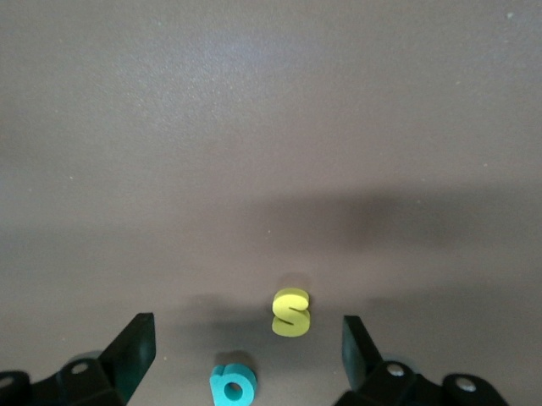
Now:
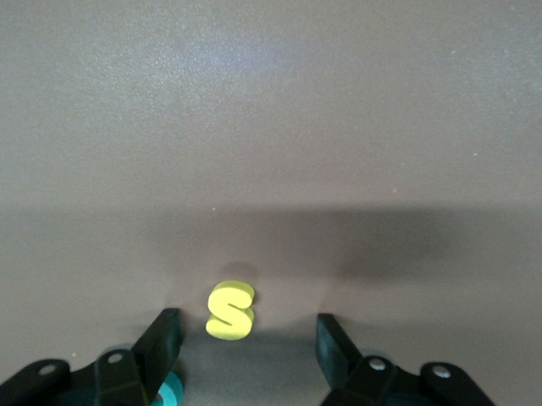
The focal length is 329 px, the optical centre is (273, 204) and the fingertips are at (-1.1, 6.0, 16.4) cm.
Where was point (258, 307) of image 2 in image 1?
[313, 308]
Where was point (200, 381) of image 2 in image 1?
[269, 372]
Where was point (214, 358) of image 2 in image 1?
[280, 352]
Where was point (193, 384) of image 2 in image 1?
[264, 375]
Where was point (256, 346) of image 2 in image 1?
[314, 340]
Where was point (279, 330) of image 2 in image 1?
[332, 325]
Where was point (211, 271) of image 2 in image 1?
[271, 281]
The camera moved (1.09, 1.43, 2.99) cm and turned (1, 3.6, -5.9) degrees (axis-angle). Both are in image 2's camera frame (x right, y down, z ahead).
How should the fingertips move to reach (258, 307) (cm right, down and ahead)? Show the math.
Same point in image 1: (313, 308)
Lens distortion: small
With the camera's turn undone = (313, 308) rotated by (-1, -3.6, 5.9) degrees = (281, 316)
Disparity in x = 281 - 258 = 23 px
Pixels from centre = 281 - 273 = 8 px
Depth = (focal length × move right - pixels from centre × move ahead) / disparity = (329 × 1.09 - 8 × 2.99) / 23 = (358.61 - 23.92) / 23 = 334.69 / 23 = 14.6 cm
Right of the camera = (x - centre x) × depth / focal length = (258 - 273) × 14.6 / 329 = -0.7 cm
Down from the camera = (y - centre y) × depth / focal length = (307 - 204) × 14.6 / 329 = 4.6 cm
From the fingertips = (right, down, depth) - fingertips = (-0.7, 4.6, 14.6) - (-1.1, 6.0, 16.4) = (0.4, -1.4, -1.8) cm
Between the fingers? maybe
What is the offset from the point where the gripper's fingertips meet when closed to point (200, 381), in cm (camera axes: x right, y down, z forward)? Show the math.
Same point in image 1: (269, 372)
Lens distortion: small
With the camera's turn undone = (269, 372) rotated by (-1, -3.6, 5.9) degrees = (230, 378)
Disparity in x = 230 - 200 = 30 px
Pixels from centre = 230 - 273 = -43 px
Depth = (focal length × move right - pixels from centre × move ahead) / disparity = (329 × 1.09 - (-43) × 2.99) / 30 = (358.61 - (-128.57)) / 30 = 487.18 / 30 = 16.2 cm
Right of the camera ≈ -3.7 cm
Down from the camera ≈ 8.8 cm
From the fingertips = (right, down, depth) - fingertips = (-3.7, 8.8, 16.2) - (-1.1, 6.0, 16.4) = (-2.6, 2.8, -0.2) cm
Between the fingers? no
